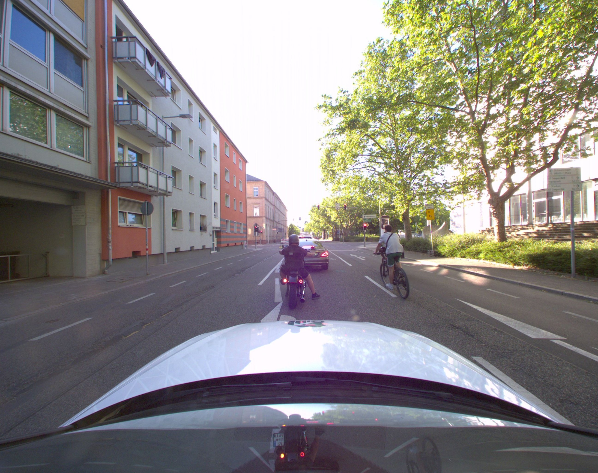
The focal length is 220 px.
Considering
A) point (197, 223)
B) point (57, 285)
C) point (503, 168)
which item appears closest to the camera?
point (57, 285)

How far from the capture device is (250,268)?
1144 centimetres

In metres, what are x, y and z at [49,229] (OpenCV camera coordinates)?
(-10.28, -0.23, 9.08)

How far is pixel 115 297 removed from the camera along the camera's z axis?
641 cm

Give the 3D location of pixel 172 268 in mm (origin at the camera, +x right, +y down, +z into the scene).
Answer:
(-6789, 1710, 11597)

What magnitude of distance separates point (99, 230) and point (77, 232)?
0.66 metres

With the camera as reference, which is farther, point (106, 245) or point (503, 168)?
point (503, 168)

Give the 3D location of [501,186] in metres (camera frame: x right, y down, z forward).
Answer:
(9.58, -2.29, 10.79)

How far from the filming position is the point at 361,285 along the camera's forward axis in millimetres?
6989

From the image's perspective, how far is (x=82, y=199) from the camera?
889 cm

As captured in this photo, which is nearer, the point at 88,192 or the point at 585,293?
the point at 585,293

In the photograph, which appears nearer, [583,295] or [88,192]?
[583,295]

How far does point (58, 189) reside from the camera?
8.35 m

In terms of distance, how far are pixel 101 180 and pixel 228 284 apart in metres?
7.37

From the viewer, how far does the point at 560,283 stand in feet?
21.6

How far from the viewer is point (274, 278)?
835 centimetres

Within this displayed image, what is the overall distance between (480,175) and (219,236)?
845 inches

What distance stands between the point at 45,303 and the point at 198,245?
12.0 meters

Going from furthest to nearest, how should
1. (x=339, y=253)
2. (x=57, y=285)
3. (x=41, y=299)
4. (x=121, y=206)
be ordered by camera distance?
(x=339, y=253) → (x=121, y=206) → (x=57, y=285) → (x=41, y=299)

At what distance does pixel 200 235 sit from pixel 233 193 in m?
9.74

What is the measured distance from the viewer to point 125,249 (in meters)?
10.5

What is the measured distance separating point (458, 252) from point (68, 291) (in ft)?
56.7

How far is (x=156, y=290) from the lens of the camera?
705 cm
